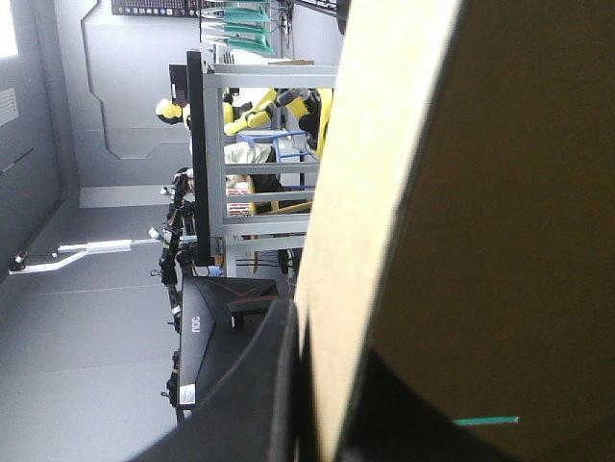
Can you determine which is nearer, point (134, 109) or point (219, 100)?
point (219, 100)

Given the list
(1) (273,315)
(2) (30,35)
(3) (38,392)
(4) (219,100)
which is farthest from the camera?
(2) (30,35)

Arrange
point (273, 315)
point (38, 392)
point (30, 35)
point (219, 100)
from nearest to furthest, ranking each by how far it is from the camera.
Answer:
point (273, 315)
point (219, 100)
point (38, 392)
point (30, 35)

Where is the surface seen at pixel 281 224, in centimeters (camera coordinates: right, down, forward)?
(-9.3, 7.1, 192.7)

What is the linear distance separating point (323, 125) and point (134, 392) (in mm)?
2048

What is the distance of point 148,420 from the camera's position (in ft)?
9.058

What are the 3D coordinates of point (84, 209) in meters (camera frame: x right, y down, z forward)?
(-2.378, 0.021, 5.179)

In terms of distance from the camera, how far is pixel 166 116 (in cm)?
331.9

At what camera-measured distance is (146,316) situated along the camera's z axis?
3502 millimetres

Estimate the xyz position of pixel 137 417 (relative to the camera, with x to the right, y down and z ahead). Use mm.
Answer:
(-958, 1211, 2770)

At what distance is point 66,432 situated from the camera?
267.1cm

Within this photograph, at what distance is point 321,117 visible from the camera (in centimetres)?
318.7

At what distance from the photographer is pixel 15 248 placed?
4.220 meters

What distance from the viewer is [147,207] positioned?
5231mm

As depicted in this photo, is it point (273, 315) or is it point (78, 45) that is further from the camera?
point (78, 45)

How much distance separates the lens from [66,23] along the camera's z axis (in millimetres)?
4529

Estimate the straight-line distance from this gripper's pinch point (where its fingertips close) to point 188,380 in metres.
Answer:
1.318

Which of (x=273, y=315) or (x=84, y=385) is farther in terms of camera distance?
(x=84, y=385)

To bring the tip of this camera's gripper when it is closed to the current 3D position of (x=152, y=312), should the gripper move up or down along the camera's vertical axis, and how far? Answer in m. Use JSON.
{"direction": "down", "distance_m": 0.745}

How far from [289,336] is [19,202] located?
15.966 ft

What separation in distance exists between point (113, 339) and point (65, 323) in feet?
1.359

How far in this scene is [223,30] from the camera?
3189mm

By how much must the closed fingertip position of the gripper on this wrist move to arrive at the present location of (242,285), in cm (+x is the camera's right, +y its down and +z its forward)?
(-22.0, 24.7, 157.5)

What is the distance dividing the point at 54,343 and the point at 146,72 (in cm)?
269.8

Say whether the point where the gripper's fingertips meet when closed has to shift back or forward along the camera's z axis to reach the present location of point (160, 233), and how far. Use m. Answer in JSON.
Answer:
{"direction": "forward", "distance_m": 1.846}

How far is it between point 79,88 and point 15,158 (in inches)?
38.41

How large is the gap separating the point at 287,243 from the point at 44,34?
3867 mm
